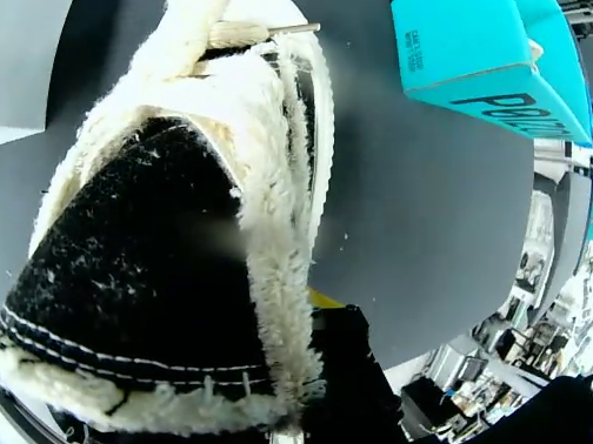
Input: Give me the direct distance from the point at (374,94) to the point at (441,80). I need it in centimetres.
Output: Around 7.3 centimetres.
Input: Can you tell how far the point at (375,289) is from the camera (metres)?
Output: Looks like 0.276 metres.
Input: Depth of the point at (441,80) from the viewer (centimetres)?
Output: Close to 16.7 centimetres.
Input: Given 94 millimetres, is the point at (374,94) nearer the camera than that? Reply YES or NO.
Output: NO
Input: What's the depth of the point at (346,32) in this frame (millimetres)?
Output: 194 millimetres, roughly.
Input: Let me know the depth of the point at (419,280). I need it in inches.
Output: The point at (419,280) sits about 11.6 inches away.
